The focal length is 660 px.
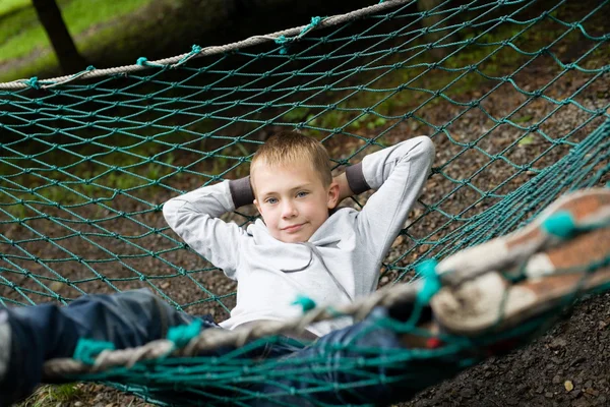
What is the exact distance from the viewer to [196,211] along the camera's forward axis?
179 cm

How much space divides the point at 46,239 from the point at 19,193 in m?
1.58

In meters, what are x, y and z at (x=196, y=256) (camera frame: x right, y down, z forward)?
(-0.44, 0.22, 2.67)

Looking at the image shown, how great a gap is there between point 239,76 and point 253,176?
98.1 inches

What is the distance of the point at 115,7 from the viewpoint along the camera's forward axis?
6066 millimetres

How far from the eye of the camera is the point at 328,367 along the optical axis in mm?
1078

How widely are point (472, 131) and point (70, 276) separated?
180 cm

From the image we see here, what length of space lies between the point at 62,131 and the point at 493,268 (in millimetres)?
1669

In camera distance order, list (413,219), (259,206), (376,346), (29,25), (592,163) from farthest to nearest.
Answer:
(29,25) → (413,219) → (259,206) → (592,163) → (376,346)

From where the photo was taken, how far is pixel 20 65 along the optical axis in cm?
565

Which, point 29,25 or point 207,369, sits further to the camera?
point 29,25

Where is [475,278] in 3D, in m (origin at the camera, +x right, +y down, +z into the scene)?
(0.22, 0.10, 0.86)

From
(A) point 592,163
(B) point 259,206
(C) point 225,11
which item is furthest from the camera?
(C) point 225,11

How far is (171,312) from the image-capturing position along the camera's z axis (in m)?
1.28

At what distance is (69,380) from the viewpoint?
1.13m

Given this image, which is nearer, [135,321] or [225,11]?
[135,321]

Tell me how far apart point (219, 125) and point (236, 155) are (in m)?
0.49

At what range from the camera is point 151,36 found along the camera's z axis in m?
5.00

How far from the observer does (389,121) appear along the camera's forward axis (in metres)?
3.20

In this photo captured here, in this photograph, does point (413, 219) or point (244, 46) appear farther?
point (413, 219)

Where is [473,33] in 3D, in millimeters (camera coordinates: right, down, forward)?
(909, -920, 3557)

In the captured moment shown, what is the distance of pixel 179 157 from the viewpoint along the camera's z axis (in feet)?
11.4

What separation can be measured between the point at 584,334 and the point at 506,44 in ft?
2.71
